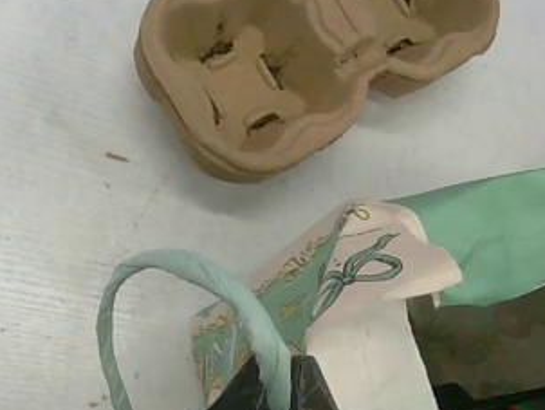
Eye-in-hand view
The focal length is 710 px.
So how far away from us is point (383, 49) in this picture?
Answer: The camera is 17.2 inches from point (383, 49).
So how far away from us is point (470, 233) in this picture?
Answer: The camera is 7.9 inches from point (470, 233).
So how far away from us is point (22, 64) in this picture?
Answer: The camera is 15.4 inches from point (22, 64).
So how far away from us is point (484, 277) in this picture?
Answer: The camera is 7.7 inches from point (484, 277).
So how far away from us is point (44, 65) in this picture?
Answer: The camera is 15.6 inches from point (44, 65).
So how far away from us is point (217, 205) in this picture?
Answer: The camera is 16.0 inches from point (217, 205).
